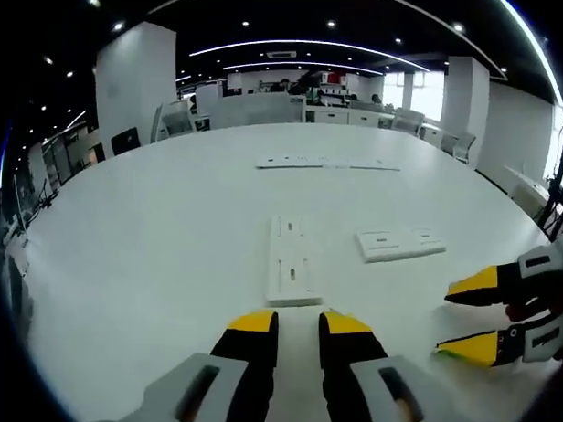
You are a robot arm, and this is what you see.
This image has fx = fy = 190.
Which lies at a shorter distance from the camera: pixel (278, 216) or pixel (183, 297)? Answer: Pixel (183, 297)
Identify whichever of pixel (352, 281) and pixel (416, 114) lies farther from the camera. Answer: Pixel (416, 114)
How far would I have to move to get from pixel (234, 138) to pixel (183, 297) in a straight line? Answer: 614 mm
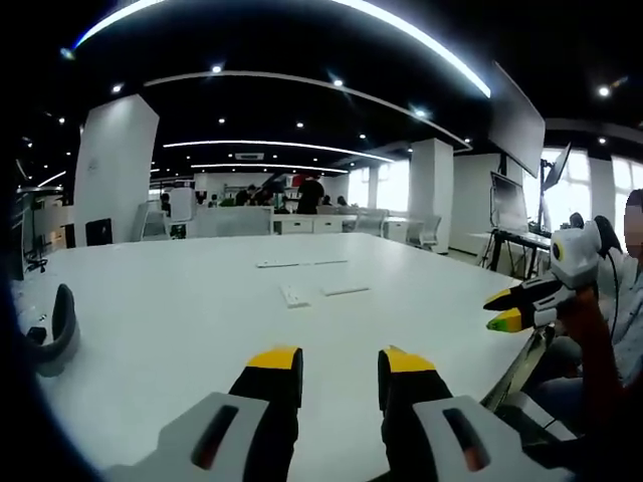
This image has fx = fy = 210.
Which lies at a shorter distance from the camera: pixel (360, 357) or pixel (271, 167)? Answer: Pixel (360, 357)
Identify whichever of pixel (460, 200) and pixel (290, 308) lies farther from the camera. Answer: Pixel (460, 200)
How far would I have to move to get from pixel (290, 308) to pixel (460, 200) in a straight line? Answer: 5765 mm
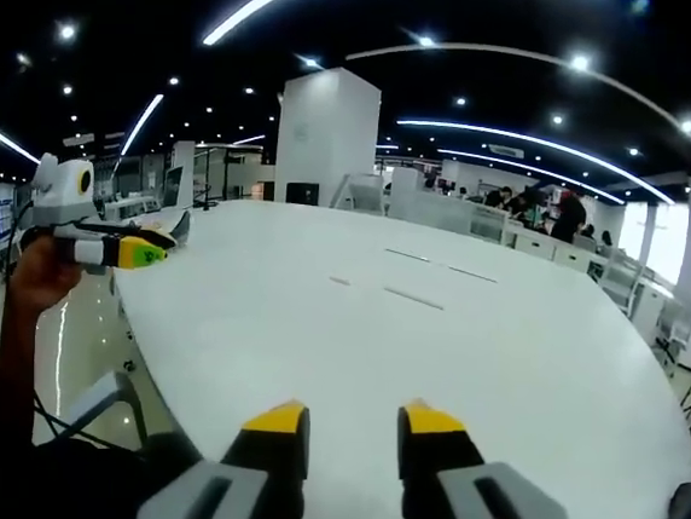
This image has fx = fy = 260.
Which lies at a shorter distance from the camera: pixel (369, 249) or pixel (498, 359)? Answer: Pixel (498, 359)
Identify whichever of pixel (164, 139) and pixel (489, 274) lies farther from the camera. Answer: Pixel (164, 139)
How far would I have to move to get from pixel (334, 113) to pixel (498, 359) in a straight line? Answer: 3131 mm
